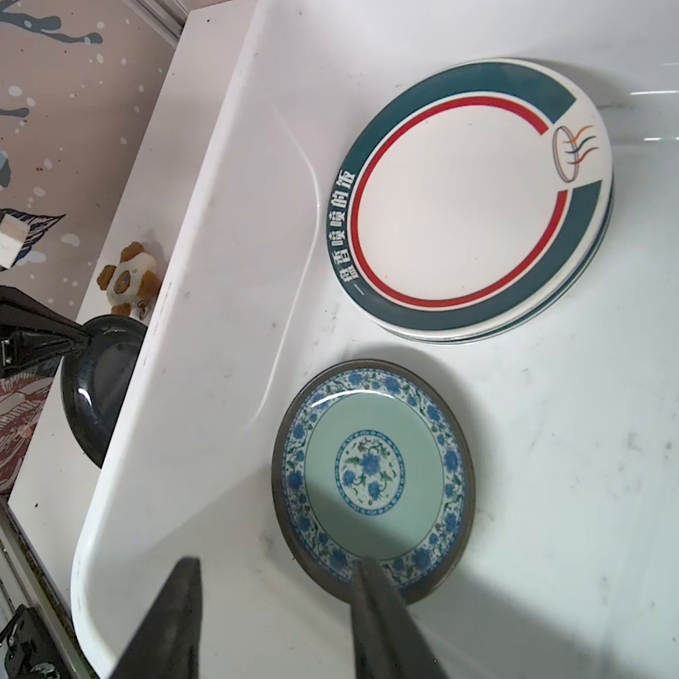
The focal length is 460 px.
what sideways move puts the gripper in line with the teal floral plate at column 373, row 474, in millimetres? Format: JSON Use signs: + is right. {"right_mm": 73}
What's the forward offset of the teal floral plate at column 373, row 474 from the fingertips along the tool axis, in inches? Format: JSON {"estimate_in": 7.1}
